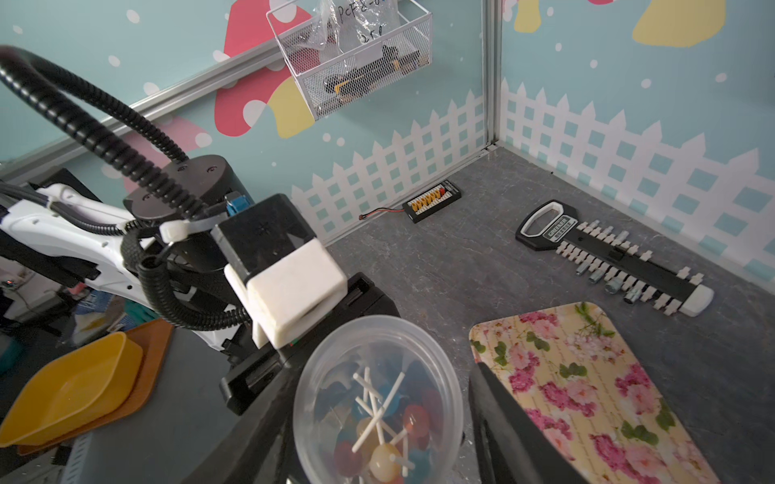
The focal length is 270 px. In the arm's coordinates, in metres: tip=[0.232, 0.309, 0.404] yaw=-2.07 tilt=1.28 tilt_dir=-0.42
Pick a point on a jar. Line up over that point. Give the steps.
Jar: pixel (377, 398)
Where the gripper would land: (386, 393)
Gap right in the image ≈ -0.003 m
Gap up in the image ≈ -0.001 m
Image right, in the arm's axes = (cos(yaw), sin(yaw)) = (cos(-2.07), sin(-2.07)) = (-0.479, -0.878)
Image up, in the arm's axes = (-sin(yaw), cos(yaw)) = (0.878, -0.479)
Move = gap right * image right + gap up * image up = -0.003 * (-0.479, -0.878) + (-0.001) * (0.878, -0.479) = (0.001, 0.003) m
Goal = tip + move = (0.232, 0.309) + (0.001, 0.003) = (0.233, 0.312) m
Length of the move = sqrt(0.001^2 + 0.003^2) = 0.003 m
Lined up to begin with (within 0.02 m)? 0.003 < 0.02, so yes
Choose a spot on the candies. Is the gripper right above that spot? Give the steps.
Candies: pixel (381, 431)
Where the gripper would land: (386, 393)
Gap right in the image ≈ -0.002 m
Gap up in the image ≈ -0.010 m
Image right, in the arm's axes = (cos(yaw), sin(yaw)) = (cos(-2.07), sin(-2.07)) = (-0.479, -0.878)
Image up, in the arm's axes = (-sin(yaw), cos(yaw)) = (0.878, -0.479)
Move = gap right * image right + gap up * image up = -0.002 * (-0.479, -0.878) + (-0.010) * (0.878, -0.479) = (-0.008, 0.007) m
Goal = tip + move = (0.232, 0.309) + (-0.008, 0.007) = (0.224, 0.316) m
Length of the move = sqrt((-0.008)^2 + 0.007^2) = 0.011 m
Lined up (within 0.02 m)? 0.011 < 0.02, so yes
